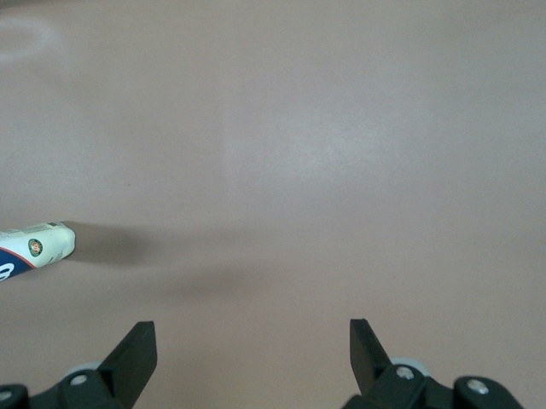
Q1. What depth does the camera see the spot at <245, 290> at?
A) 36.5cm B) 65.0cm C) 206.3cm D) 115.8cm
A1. B

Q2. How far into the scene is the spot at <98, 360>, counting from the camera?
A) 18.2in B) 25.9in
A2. B

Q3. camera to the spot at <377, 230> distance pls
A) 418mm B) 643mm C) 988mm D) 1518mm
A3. B

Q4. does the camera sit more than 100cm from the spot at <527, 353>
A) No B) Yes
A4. A

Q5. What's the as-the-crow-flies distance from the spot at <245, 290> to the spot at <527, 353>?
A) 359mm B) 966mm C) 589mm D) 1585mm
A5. C

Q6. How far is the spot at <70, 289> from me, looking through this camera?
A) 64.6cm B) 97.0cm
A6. A

